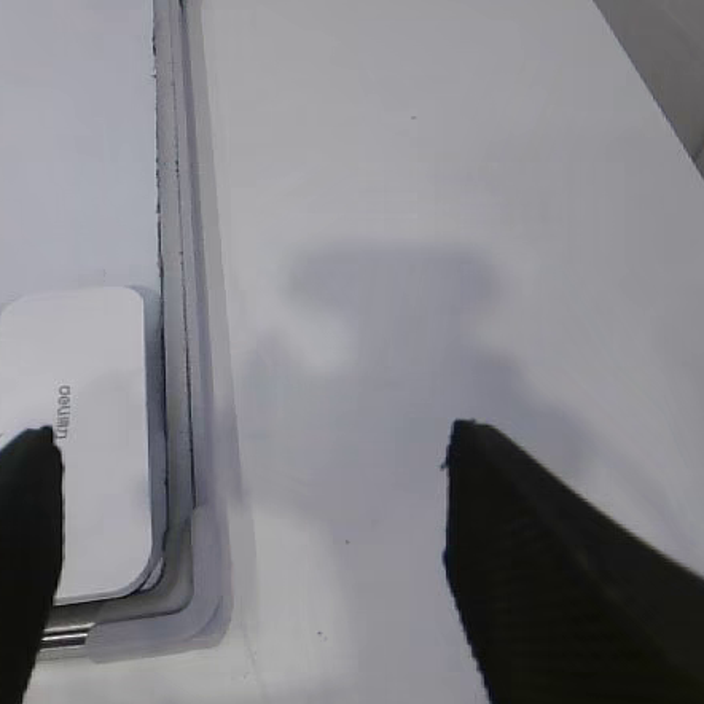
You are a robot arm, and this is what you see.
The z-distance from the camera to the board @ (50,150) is 44.0 centimetres.
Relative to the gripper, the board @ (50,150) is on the left.
